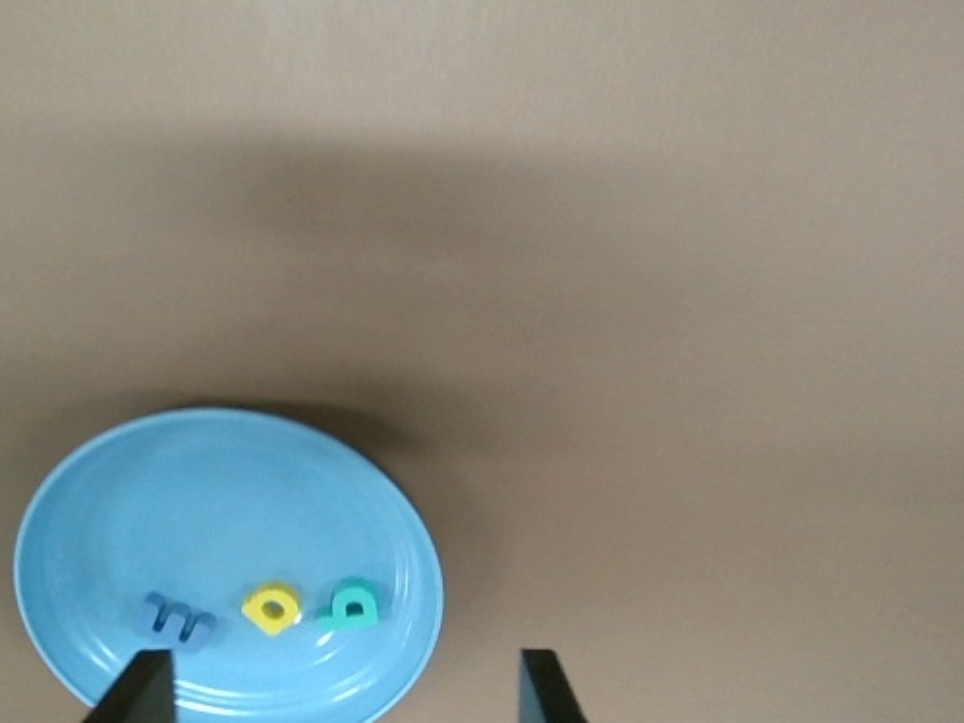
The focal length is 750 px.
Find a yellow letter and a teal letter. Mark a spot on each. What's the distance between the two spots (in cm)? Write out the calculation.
Yellow letter: pixel (273, 607), depth: about 37.1 cm
Teal letter: pixel (354, 606), depth: about 37.3 cm
Offset in the image plane: about 4.0 cm
Depth offset = 37.3 - 37.1 = 0.2 cm
Straight-line distance = sqrt(offset in the image plane^2 + depth offset^2) = sqrt(4.0^2 + 0.2^2) = 4.0 cm
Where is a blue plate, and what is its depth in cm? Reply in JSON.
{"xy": [157, 503], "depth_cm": 35.0}
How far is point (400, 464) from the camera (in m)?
0.35
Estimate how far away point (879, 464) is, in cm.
35.6
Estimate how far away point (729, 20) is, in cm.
27.8
